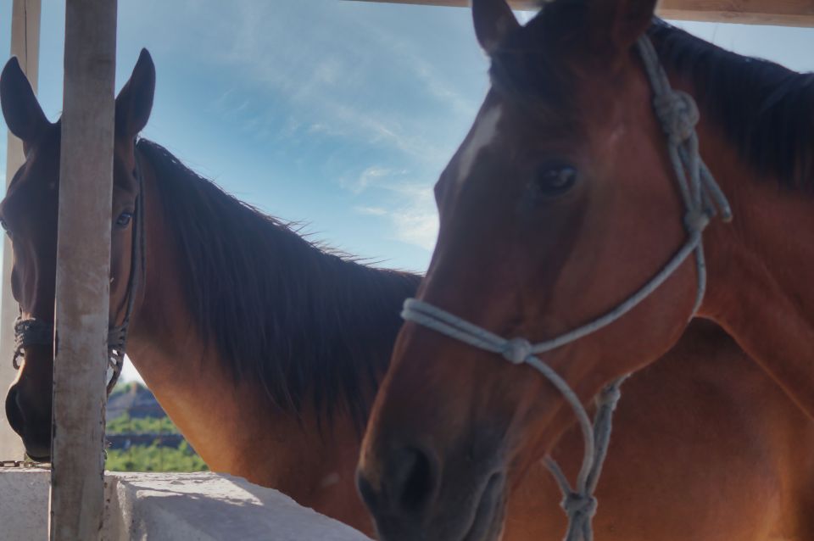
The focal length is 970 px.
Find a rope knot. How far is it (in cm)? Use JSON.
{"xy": [677, 114], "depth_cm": 95.0}
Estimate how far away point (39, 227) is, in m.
1.254
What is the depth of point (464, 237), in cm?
91.6
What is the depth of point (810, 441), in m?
1.255
